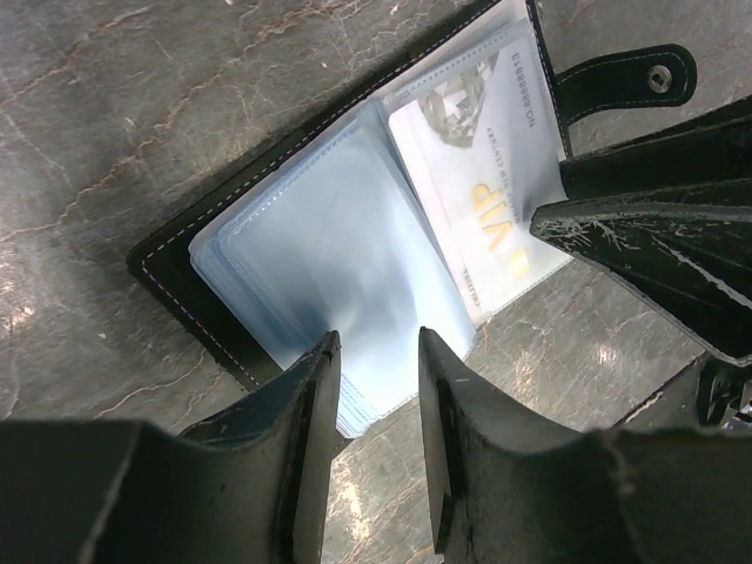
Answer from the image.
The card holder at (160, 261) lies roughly 2.7 inches from the fingertips.
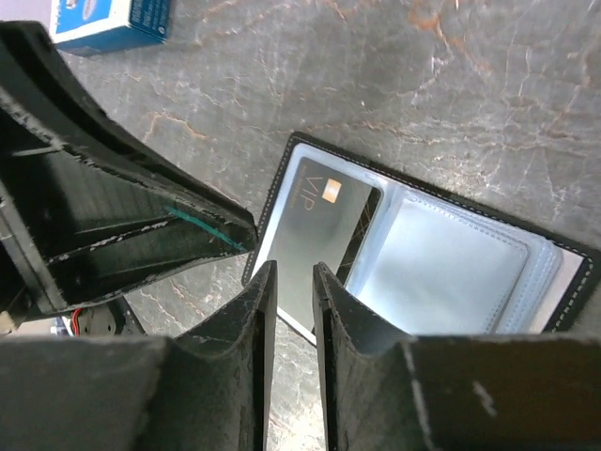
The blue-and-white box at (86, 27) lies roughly 13.2 inches from the fingertips.
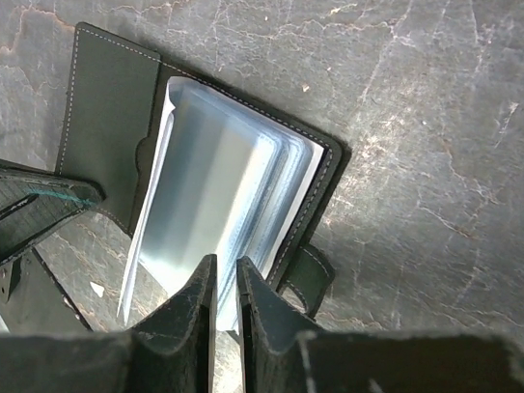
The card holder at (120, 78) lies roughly 4.7 inches from the fingertips.
